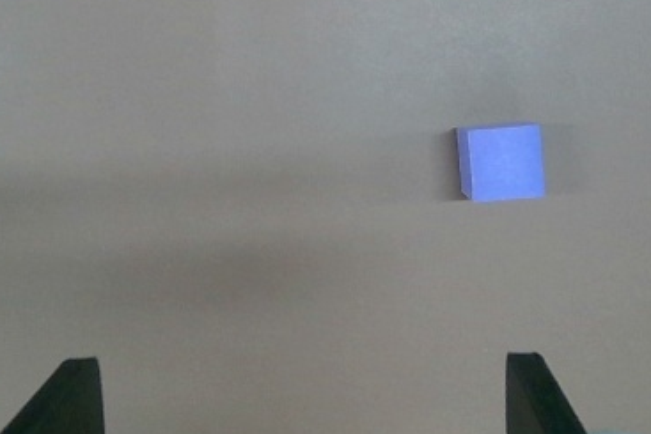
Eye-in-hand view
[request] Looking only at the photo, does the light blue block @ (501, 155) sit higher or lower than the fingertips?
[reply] higher
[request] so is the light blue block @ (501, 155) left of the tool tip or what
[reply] no
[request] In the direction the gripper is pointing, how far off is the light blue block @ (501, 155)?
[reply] 40 cm
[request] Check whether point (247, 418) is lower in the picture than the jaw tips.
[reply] yes
